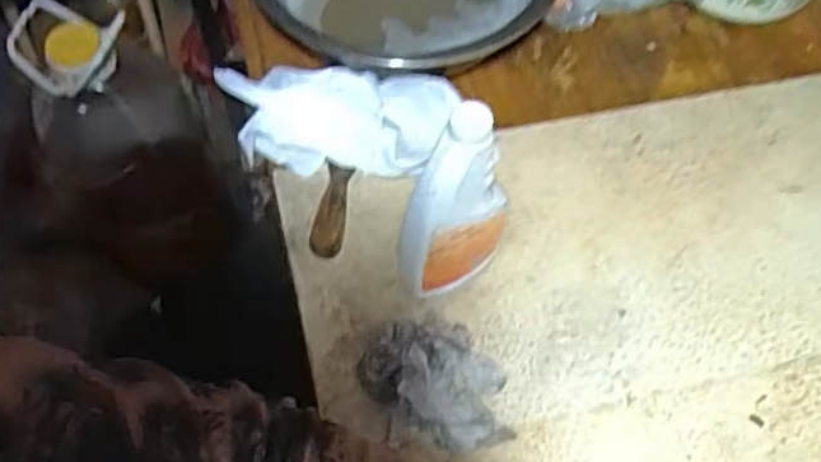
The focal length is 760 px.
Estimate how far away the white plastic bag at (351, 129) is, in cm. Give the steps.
Endpoints: (225, 93), (459, 95)
Physical size ≈ 22.3 cm
Apparent size = √((459 - 225)² + (95 - 93)²) = 234 px
Distance from the camera = focal length × physical size / apparent size = 760 × 22.3 / 234 = 72.4 cm
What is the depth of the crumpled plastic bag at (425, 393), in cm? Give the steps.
Endpoints: (357, 380), (505, 380)
Physical size ≈ 12.1 cm
Apparent size = 505 - 357 = 148 px
Distance from the camera = focal length × physical size / apparent size = 760 × 12.1 / 148 = 62.1 cm
